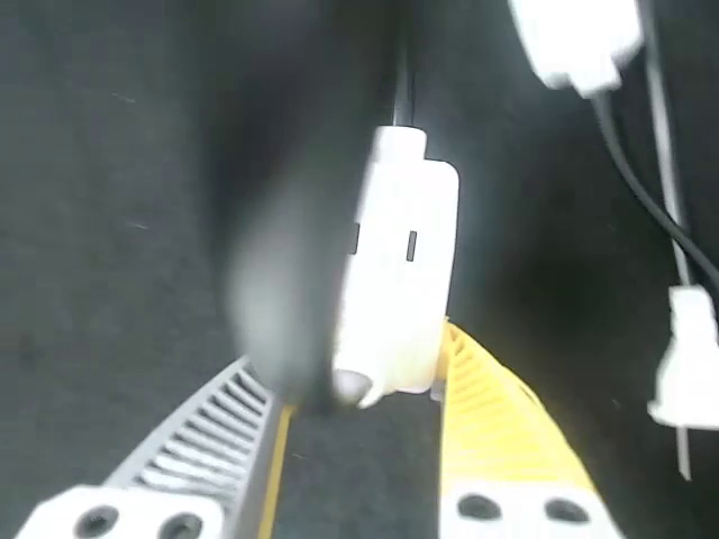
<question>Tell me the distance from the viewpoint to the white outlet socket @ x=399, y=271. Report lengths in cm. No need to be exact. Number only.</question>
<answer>11</answer>
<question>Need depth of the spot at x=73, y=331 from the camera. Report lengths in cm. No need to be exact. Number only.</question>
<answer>21</answer>
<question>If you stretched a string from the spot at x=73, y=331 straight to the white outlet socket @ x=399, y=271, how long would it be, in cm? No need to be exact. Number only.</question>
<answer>16</answer>
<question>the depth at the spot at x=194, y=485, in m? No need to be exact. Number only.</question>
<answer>0.08</answer>
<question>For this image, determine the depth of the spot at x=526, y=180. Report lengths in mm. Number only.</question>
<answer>174</answer>
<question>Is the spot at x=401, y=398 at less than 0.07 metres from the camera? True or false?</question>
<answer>false</answer>
